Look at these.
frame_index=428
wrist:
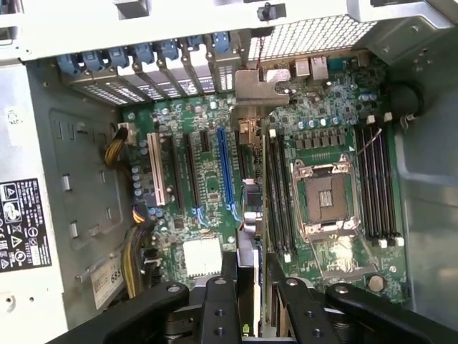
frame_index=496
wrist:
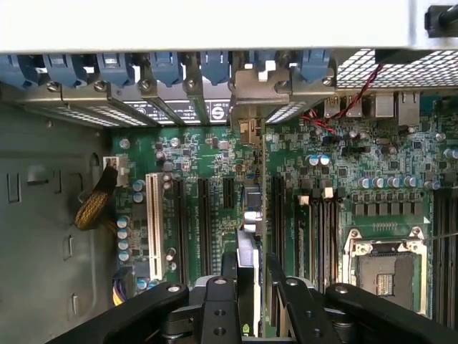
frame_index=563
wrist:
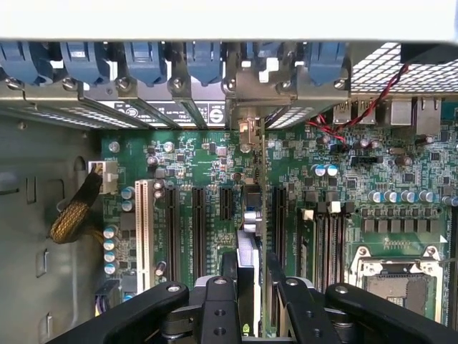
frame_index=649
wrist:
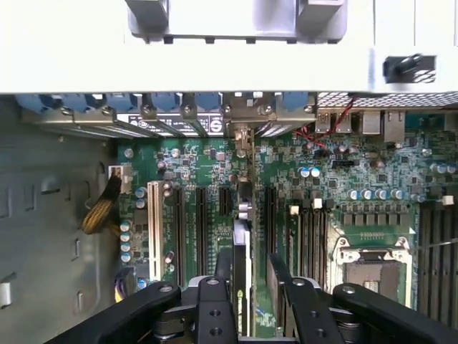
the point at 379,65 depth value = 10.2cm
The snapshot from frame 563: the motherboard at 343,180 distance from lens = 21.9cm
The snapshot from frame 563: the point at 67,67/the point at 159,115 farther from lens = the point at 159,115
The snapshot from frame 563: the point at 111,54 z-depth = 10.0cm
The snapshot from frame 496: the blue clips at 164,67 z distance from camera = 11.2cm
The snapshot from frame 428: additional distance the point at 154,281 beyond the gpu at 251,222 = 19.6cm
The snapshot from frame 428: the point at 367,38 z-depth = 27.2cm
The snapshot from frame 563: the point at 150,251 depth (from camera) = 21.2cm
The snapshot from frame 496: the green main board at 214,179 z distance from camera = 23.8cm
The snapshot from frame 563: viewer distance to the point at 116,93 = 10.8cm
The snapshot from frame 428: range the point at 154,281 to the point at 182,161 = 15.0cm
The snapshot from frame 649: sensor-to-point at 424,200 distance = 25.5cm
